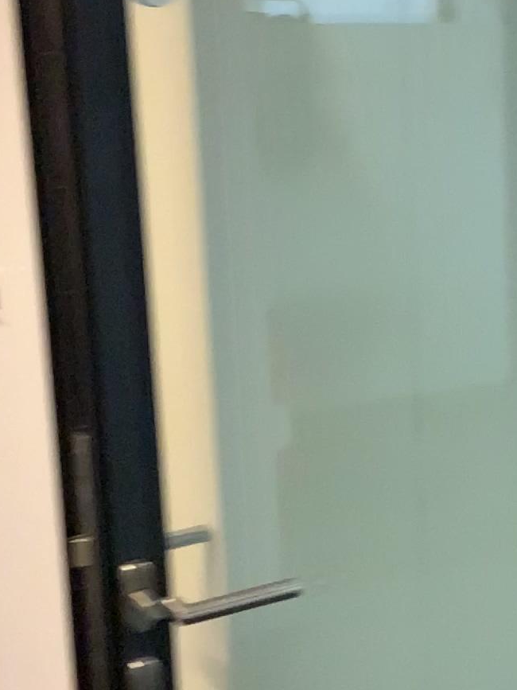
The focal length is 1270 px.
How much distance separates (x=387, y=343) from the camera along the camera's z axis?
1.53 metres

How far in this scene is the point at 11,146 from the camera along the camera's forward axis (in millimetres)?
1228

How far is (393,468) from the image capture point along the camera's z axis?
155 centimetres

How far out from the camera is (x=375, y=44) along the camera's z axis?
4.82 ft

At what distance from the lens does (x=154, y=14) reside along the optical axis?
4.51 ft

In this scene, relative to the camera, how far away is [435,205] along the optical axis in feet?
5.05

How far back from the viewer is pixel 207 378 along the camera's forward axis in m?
1.38

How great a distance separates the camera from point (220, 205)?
1.37 metres

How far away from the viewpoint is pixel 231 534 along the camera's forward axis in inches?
56.8
